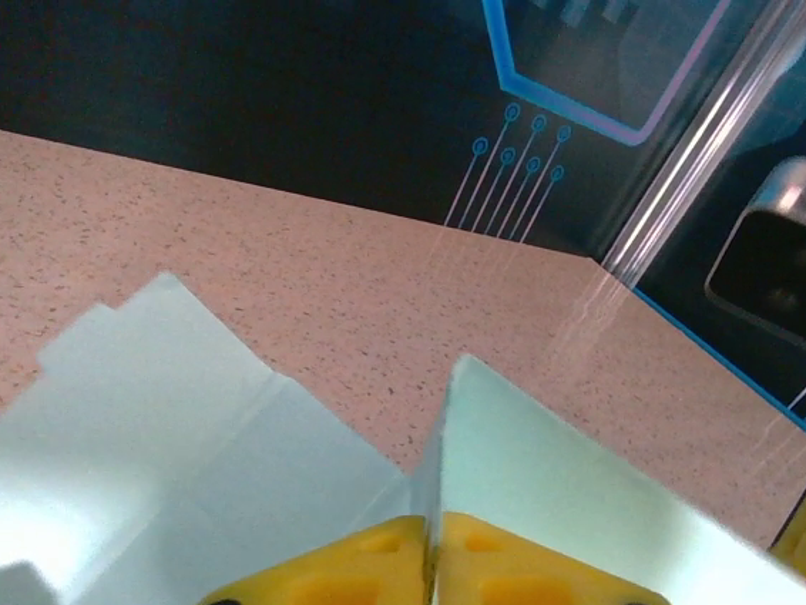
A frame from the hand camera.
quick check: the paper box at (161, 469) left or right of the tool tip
For the paper box at (161, 469), it's left.

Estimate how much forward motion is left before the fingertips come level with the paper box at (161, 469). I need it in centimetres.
Close to 8.5 centimetres.

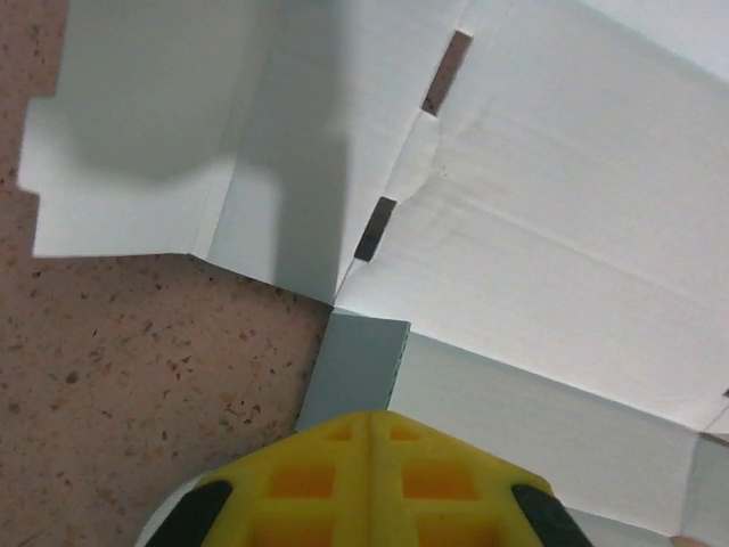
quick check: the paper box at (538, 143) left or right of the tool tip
For the paper box at (538, 143), it's right.

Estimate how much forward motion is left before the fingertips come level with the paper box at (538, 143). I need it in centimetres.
Close to 6.6 centimetres.

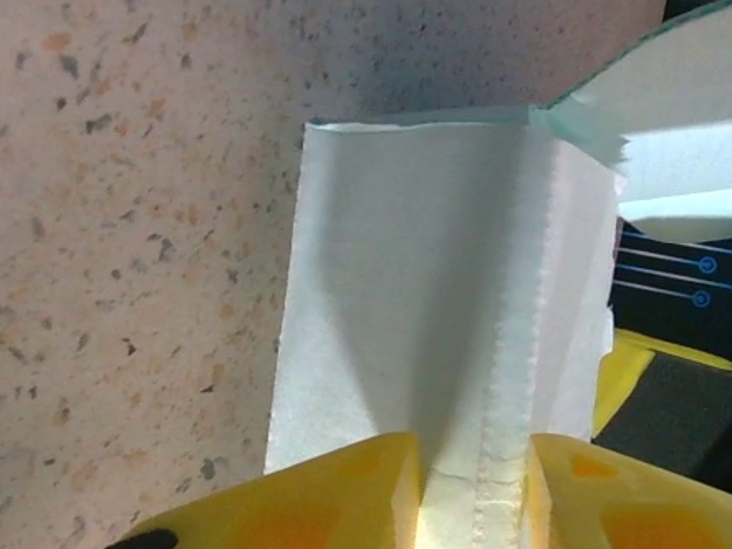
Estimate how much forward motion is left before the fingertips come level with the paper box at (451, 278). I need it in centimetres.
Close to 1.5 centimetres.

